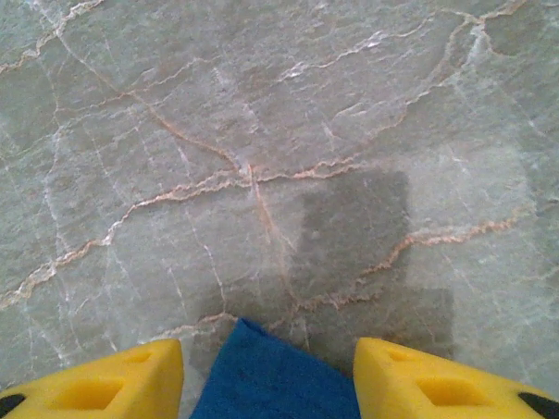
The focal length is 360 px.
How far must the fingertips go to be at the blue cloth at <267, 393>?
approx. 1.6 centimeters
